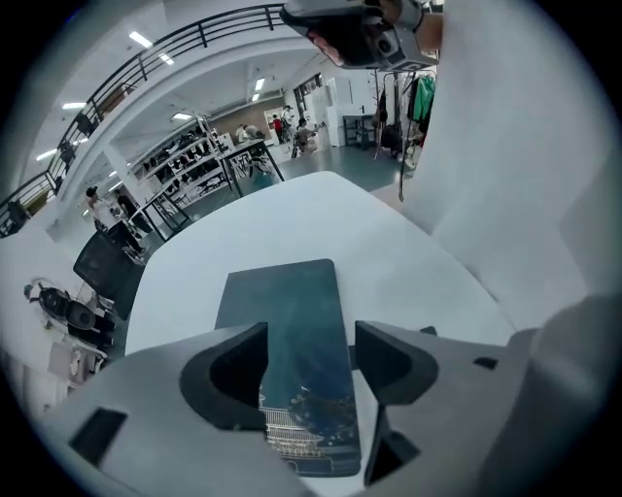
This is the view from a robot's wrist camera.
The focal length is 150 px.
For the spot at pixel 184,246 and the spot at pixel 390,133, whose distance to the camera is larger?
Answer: The spot at pixel 390,133.
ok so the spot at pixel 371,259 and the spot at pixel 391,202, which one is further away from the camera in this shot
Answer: The spot at pixel 391,202.
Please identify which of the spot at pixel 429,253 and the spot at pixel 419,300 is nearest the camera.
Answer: The spot at pixel 419,300.
